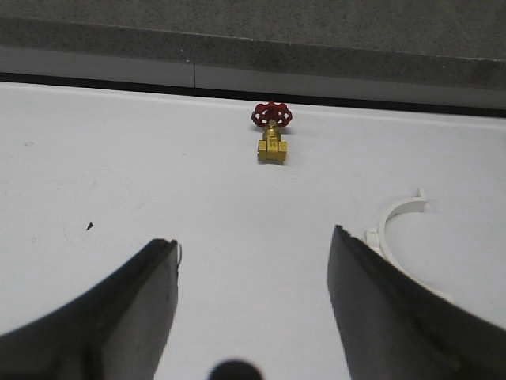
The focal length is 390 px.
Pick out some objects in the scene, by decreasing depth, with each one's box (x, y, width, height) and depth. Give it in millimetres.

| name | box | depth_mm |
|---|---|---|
| brass valve with red handle | [251, 101, 42, 61] | 489 |
| white curved plastic part | [363, 189, 90, 114] | 396 |

